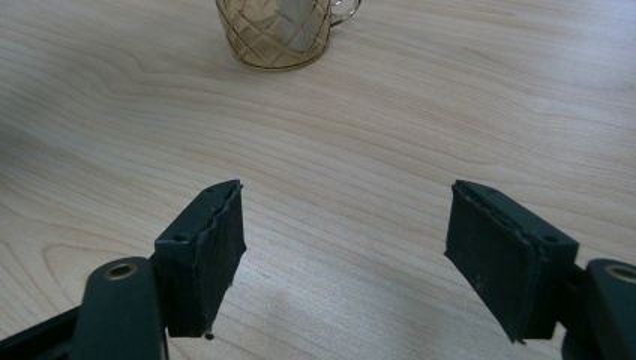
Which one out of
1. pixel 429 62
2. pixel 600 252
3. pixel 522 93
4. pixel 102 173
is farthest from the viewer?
pixel 429 62

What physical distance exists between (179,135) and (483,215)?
160 mm

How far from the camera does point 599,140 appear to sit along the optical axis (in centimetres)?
16.9

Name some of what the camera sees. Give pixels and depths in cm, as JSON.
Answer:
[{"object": "cup", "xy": [281, 30], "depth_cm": 19.6}]

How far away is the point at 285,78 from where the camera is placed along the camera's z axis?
0.208 metres

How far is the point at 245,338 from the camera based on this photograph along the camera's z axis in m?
0.120

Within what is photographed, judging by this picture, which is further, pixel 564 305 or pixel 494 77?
pixel 494 77

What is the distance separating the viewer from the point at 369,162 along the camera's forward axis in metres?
0.166

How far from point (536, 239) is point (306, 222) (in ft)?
0.313

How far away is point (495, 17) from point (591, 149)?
130 millimetres

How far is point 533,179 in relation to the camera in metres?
0.156

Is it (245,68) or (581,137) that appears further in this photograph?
(245,68)

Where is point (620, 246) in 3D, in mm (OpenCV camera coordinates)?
(126, 28, 135)

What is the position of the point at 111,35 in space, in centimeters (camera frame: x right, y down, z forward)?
(-15.8, -11.1, 24.9)

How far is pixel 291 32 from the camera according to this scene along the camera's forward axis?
19.8 centimetres

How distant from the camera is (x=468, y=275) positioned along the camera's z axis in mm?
89

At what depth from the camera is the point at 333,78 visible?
0.206 meters

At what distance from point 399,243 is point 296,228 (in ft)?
0.149
